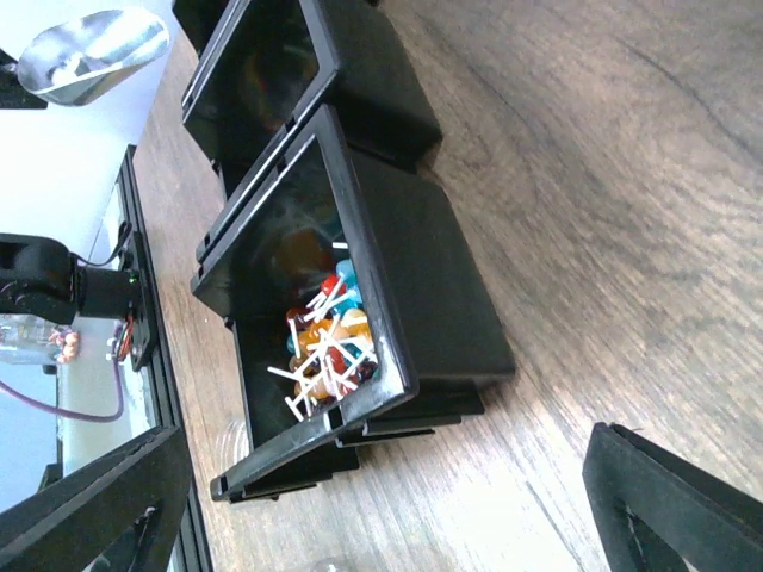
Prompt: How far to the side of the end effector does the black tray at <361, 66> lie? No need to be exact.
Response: 1 cm left

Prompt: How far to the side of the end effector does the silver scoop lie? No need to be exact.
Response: 23 cm left

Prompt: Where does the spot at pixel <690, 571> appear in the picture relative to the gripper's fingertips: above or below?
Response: below

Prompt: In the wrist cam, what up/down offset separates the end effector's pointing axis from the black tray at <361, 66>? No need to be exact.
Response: 7 cm up

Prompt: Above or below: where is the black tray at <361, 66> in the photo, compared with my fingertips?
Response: above

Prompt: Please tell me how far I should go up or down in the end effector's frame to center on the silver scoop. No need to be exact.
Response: 8 cm up

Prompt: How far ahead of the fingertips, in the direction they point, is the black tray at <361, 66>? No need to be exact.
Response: 16 cm

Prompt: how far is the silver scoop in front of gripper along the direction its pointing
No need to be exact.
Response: 32 cm

